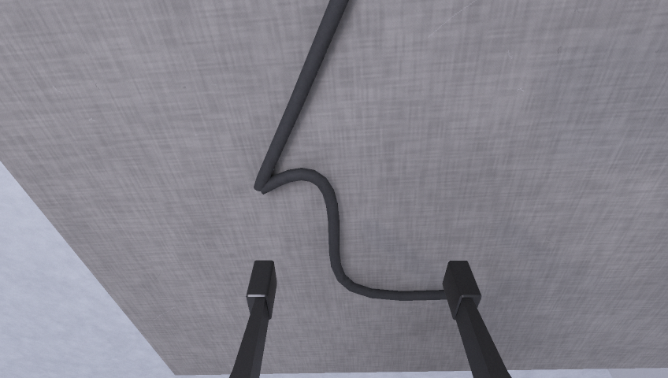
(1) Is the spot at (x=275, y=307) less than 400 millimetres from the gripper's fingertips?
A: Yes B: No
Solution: A: Yes
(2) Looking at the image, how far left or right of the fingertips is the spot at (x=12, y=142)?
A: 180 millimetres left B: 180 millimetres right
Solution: A: 180 millimetres left
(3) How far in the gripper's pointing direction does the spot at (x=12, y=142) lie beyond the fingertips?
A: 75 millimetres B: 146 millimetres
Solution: A: 75 millimetres
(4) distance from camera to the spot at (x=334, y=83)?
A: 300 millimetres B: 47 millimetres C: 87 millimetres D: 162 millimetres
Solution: D: 162 millimetres
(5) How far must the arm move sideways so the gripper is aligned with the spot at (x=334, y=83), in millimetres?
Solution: 10 millimetres left
